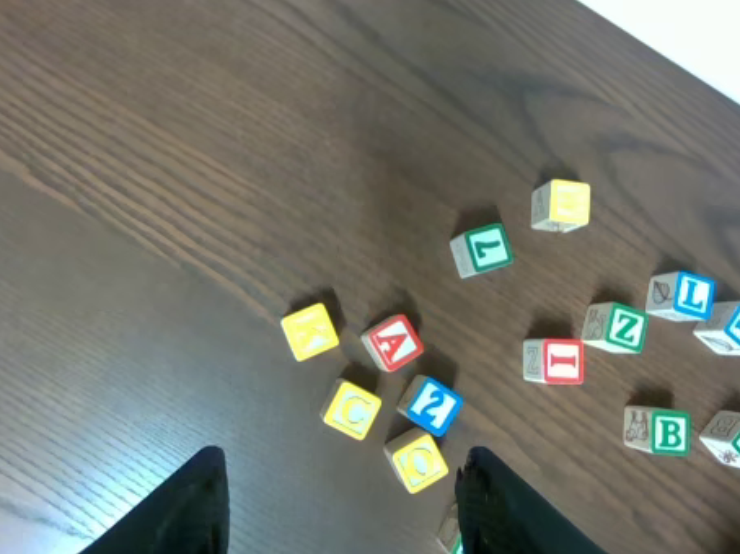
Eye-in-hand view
<question>find the forward offset of the block @ (732, 333) from the fingertips along the tool axis
(in cm)</question>
<answer>26.3</answer>
<question>find the forward offset of the yellow cube @ (308, 328) from the fingertips along the tool axis
(in cm)</question>
<answer>23.1</answer>
<question>How far is the block @ (732, 333) laterally from where the fingertips are? (in cm) Positive means right.</question>
<answer>29.0</answer>
<question>How far do I shift left or right to line up with the yellow cube @ (308, 328)? (in cm) Use signs: + is right.</question>
<answer>-2.0</answer>
